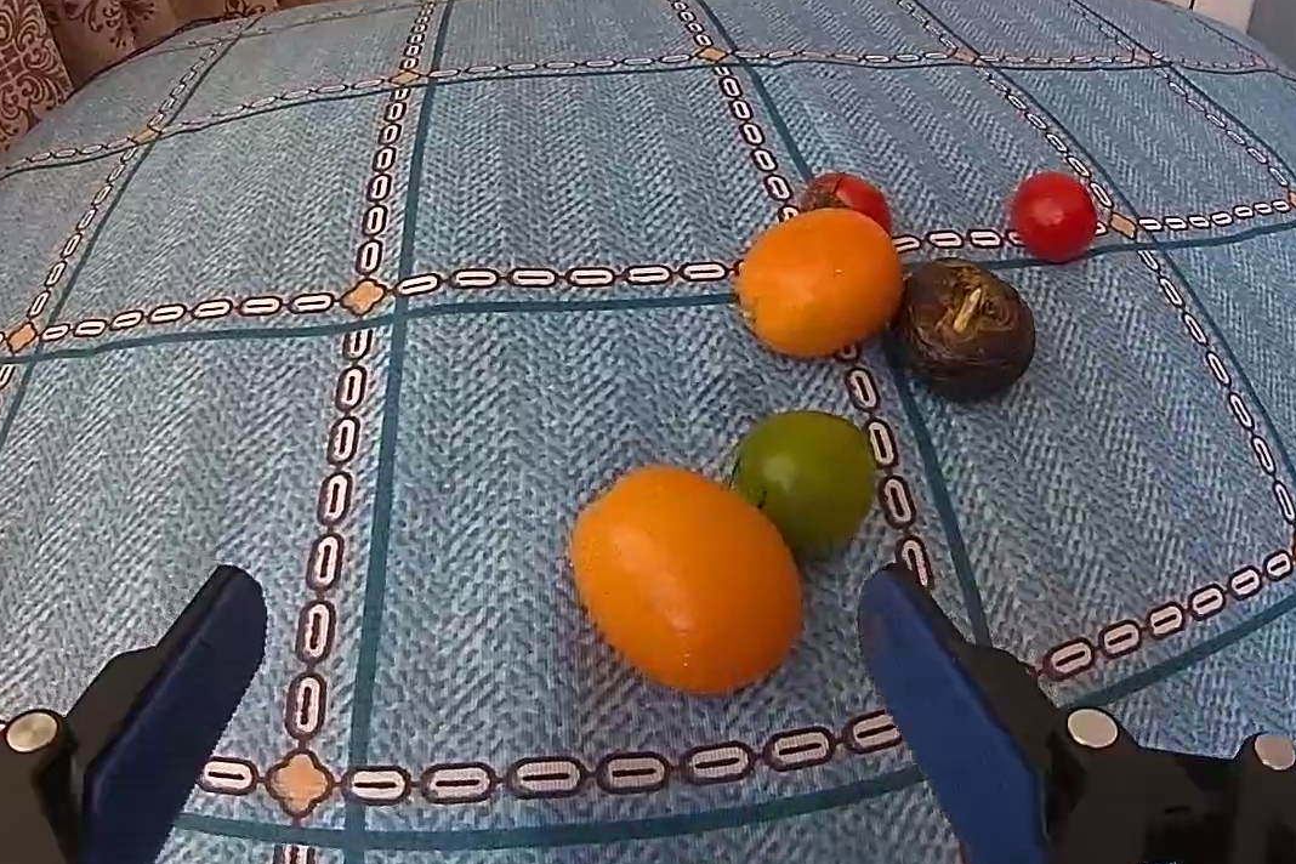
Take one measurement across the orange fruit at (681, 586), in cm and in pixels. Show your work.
True size: about 3.4 cm
Opposite edges: (617, 651), (756, 511)
Size in the image = sqrt((756 - 617)^2 + (651 - 511)^2) = 197 px
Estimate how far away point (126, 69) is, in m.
0.363
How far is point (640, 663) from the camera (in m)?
0.122
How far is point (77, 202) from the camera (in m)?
0.264
